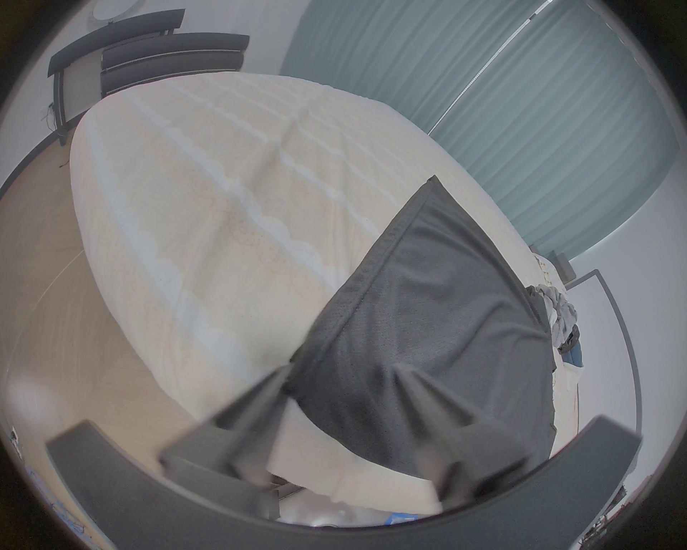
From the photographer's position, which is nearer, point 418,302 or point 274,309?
point 274,309

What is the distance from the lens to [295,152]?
0.18m

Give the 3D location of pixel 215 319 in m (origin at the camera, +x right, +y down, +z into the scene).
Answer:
(-0.065, 0.023, 0.082)

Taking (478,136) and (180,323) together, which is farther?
(478,136)

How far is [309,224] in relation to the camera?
140 millimetres

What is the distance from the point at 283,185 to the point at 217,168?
0.06 meters

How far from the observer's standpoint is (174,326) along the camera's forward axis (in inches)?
2.86

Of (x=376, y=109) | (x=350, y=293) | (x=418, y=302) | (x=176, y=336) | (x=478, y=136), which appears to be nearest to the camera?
(x=176, y=336)

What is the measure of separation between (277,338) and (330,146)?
9.58 inches

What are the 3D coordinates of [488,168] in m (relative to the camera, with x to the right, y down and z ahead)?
(1.157, -0.843, 1.093)

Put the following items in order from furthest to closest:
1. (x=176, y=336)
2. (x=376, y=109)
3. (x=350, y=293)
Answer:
1. (x=376, y=109)
2. (x=350, y=293)
3. (x=176, y=336)

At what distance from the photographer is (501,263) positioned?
0.895 ft

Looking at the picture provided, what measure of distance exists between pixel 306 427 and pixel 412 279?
0.15 meters

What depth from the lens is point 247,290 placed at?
97 mm

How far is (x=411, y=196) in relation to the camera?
0.842ft

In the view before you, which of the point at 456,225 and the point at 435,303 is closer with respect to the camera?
the point at 435,303

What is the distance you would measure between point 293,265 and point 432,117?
67.83 inches

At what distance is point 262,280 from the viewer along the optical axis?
104mm

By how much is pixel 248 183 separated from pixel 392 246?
139 mm

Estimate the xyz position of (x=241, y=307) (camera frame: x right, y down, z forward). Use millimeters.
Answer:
(-54, 17, 91)

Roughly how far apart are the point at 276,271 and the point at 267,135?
6.75 inches

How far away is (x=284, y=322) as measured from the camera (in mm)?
99

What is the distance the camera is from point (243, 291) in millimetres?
96
